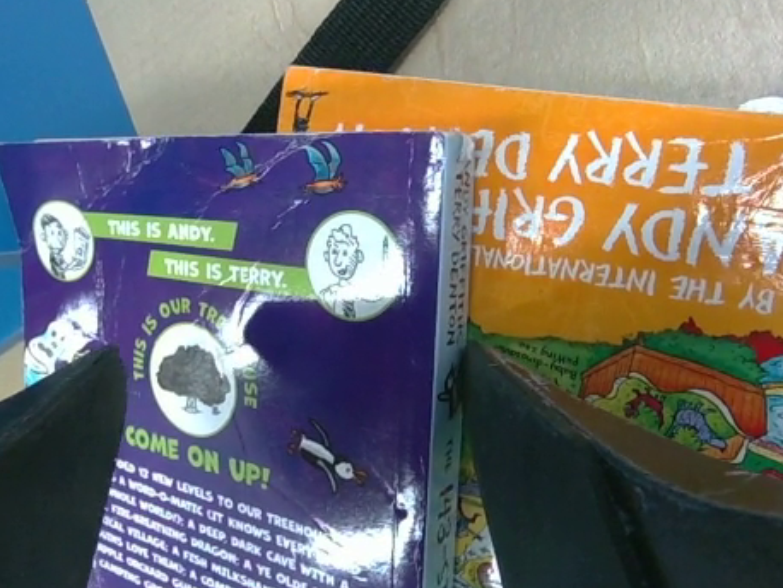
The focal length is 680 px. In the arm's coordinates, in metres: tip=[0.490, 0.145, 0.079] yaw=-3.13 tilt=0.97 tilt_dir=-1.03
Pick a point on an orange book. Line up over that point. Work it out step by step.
Orange book: at (653, 235)
Where the gripper would land: (294, 359)
Offset right in the image ≈ 0.068 m
Offset up in the image ≈ 0.028 m
Image right, in the arm's axes = (cos(yaw), sin(yaw)) = (cos(-3.13), sin(-3.13)) = (-1.000, -0.012)
Image up, in the arm's axes = (-sin(yaw), cos(yaw)) = (0.012, -1.000)
Move = offset right · image right + offset up · image up = 0.068 · (-1.000, -0.012) + 0.028 · (0.012, -1.000) = (-0.068, -0.029) m
New position = tip + move = (0.490, 0.145) + (-0.068, -0.029) = (0.422, 0.116) m
Distance to move = √((-0.068)² + (-0.029)²) = 0.074 m
Lined up to begin with (within 0.02 m)? 0.074 ≥ 0.02, so no
